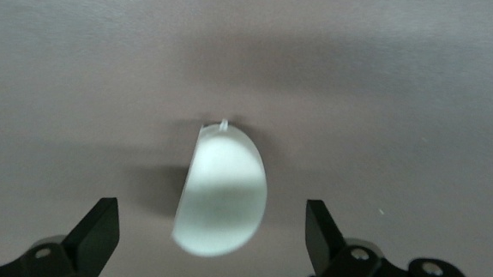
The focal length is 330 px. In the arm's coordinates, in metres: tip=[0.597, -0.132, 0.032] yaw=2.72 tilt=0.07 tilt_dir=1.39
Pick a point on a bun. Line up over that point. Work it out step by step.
Bun: pixel (219, 195)
Going straight down, the gripper lands at: (211, 217)
Gap right in the image: about 0.004 m
Gap up in the image: about 0.011 m
Image right, in the arm's axes = (cos(yaw), sin(yaw)) = (cos(2.72), sin(2.72)) = (-0.912, 0.409)
Image up, in the arm's axes = (-sin(yaw), cos(yaw)) = (-0.409, -0.912)
Move = gap right * image right + gap up * image up = 0.004 * (-0.912, 0.409) + 0.011 * (-0.409, -0.912) = (-0.008, -0.008) m
Goal = tip + move = (0.597, -0.132) + (-0.008, -0.008) = (0.589, -0.140) m
Distance to move = sqrt((-0.008)^2 + (-0.008)^2) = 0.011 m
Lined up to begin with (within 0.02 m)? 0.011 < 0.02, so yes
